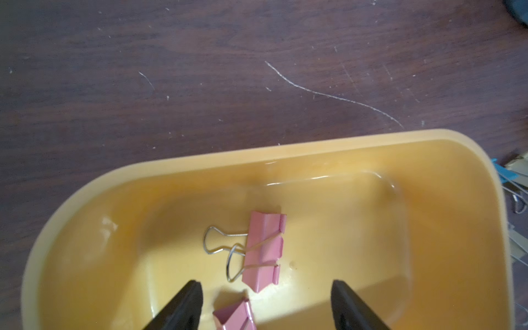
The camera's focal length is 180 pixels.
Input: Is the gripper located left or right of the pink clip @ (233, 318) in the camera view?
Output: right
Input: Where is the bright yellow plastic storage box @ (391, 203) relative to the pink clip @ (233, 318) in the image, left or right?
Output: right
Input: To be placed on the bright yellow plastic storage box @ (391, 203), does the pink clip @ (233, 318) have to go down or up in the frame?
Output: up
